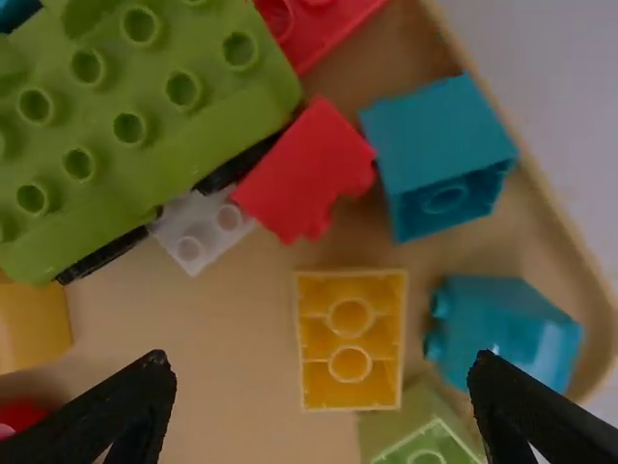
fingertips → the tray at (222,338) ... 2.2 inches
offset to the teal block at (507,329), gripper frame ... 2.2 inches to the right, 0.0 inches up, 0.6 inches forward
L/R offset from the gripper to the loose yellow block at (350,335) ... 0.4 inches to the right
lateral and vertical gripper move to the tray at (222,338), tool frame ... 1.4 inches to the left, 0.9 inches down
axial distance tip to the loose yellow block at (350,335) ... 0.7 inches
